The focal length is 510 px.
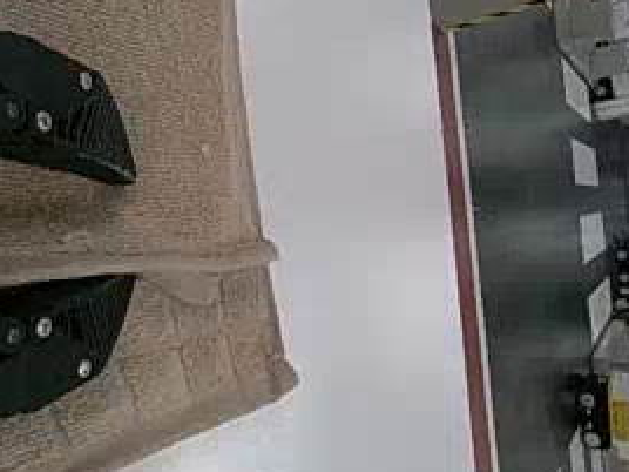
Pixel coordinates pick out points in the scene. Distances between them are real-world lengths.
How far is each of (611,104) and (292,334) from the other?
8898 millimetres

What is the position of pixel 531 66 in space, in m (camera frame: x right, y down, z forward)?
(1.998, -1.558, 4.641)

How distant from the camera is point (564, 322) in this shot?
4.801 meters

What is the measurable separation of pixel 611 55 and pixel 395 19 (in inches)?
316.68

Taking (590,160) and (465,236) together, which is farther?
(590,160)

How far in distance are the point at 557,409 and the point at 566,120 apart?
10.745 feet

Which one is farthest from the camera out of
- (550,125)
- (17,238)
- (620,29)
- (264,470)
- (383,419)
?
(620,29)

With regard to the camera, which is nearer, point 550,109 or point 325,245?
point 325,245

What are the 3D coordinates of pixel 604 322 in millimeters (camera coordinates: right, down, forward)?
(3761, 1124, 6638)

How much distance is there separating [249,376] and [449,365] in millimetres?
257

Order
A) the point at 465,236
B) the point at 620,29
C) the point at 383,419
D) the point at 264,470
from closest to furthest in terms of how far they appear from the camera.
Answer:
the point at 264,470 < the point at 383,419 < the point at 465,236 < the point at 620,29

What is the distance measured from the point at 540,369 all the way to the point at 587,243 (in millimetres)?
2839

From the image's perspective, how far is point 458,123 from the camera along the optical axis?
300.9cm

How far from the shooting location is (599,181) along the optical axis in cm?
732.8

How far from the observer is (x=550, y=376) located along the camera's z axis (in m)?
4.254

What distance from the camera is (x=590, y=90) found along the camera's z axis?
306.82 inches

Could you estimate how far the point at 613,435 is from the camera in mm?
4570

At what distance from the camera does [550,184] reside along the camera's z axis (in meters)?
4.825

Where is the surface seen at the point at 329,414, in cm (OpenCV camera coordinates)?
(1.0, 11.6, 33.4)

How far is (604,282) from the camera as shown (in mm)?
6915

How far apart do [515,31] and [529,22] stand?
0.618 m

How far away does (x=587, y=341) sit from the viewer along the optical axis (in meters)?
5.653

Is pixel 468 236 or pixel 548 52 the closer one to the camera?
pixel 468 236
